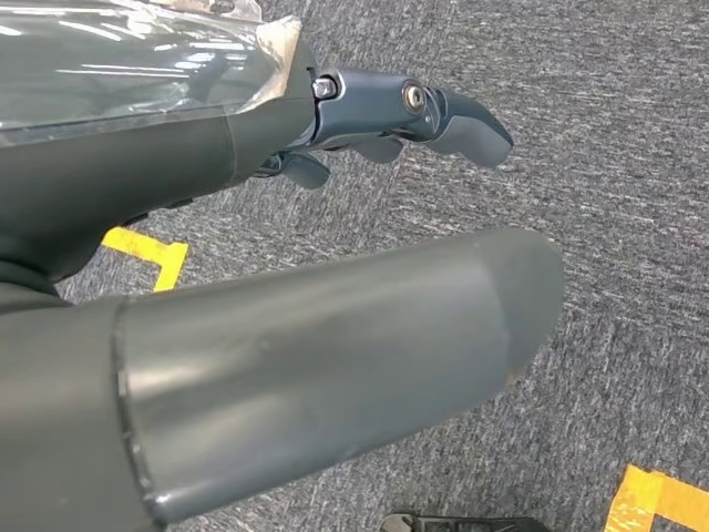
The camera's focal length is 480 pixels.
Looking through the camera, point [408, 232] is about 436 mm away.
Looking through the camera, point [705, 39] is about 376 mm away.
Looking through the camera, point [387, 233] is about 444 mm away.
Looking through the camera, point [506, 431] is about 367 mm away.
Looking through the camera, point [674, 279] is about 345 mm away.
